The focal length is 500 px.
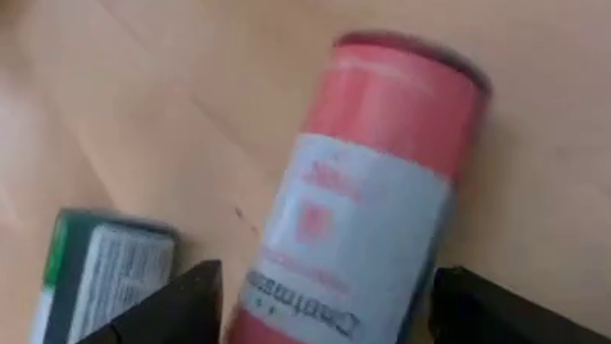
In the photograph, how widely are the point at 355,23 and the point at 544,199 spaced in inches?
2.74

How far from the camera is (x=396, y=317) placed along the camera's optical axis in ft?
0.306

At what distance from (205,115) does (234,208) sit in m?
0.036

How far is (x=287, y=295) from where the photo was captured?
91mm

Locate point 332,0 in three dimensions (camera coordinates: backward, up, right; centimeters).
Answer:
(-14.7, 5.0, 0.8)

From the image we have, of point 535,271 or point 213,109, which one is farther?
point 213,109

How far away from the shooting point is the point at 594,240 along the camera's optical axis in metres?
0.097

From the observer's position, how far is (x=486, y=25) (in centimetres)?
12.0

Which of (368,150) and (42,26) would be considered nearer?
(368,150)

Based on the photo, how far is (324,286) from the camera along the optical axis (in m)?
0.090

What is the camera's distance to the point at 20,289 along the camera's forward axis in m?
0.196

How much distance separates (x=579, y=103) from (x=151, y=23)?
0.151 m

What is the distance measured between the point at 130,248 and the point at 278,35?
77mm

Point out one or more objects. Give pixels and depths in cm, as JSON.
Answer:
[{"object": "red-and-white tube", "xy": [342, 292], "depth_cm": 9.0}]

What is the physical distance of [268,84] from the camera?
0.152 m

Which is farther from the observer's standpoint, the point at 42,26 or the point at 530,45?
the point at 42,26

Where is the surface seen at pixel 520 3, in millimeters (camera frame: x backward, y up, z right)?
(-117, 39, 49)

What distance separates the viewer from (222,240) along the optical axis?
146 mm
